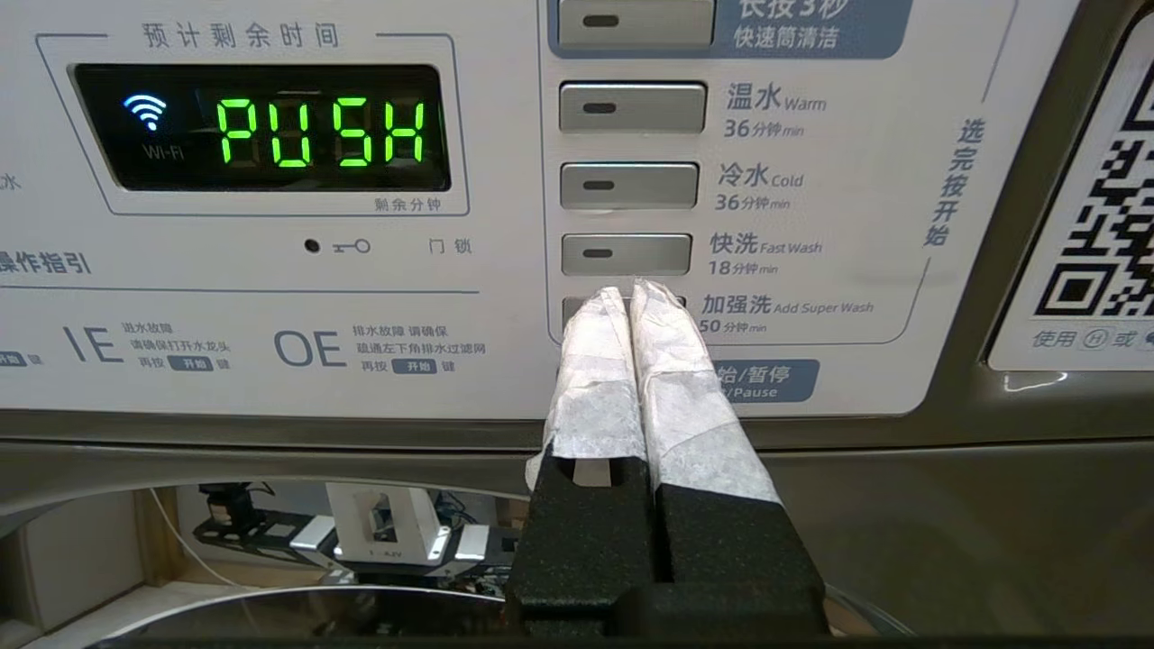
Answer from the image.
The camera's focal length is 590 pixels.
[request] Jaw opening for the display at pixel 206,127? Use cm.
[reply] 2.6 centimeters.
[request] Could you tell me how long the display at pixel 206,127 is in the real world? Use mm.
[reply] 75 millimeters.
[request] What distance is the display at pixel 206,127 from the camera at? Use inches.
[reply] 4.9 inches.
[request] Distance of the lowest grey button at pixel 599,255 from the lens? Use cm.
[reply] 13.8 centimeters.
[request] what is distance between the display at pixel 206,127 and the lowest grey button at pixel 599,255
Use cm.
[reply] 8.8 centimeters.
